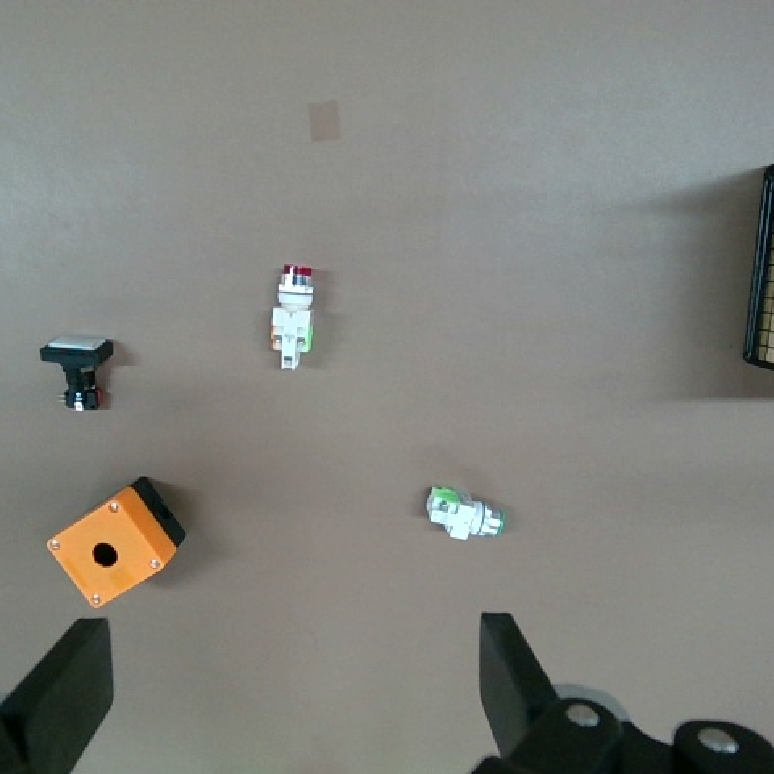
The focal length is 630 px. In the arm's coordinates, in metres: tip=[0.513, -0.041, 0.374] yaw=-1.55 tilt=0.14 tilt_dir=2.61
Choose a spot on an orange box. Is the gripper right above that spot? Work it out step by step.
Orange box: at (124, 540)
Going straight down, the gripper lands at: (359, 374)
Error right in the picture ≈ -0.194 m
Error up in the picture ≈ -0.128 m
Picture right, in the arm's axes = (cos(yaw), sin(yaw)) = (cos(-1.55), sin(-1.55)) = (0.021, -1.000)
Picture up, in the arm's axes = (-sin(yaw), cos(yaw)) = (1.000, 0.021)
Move = error right · picture right + error up · picture up = -0.194 · (0.021, -1.000) + (-0.128) · (1.000, 0.021) = (-0.132, 0.191) m
Target = tip + move = (0.513, -0.041) + (-0.132, 0.191) = (0.381, 0.150) m
Distance to move = √((-0.132)² + 0.191²) = 0.232 m
Lined up (within 0.02 m)? 0.232 ≥ 0.02, so no
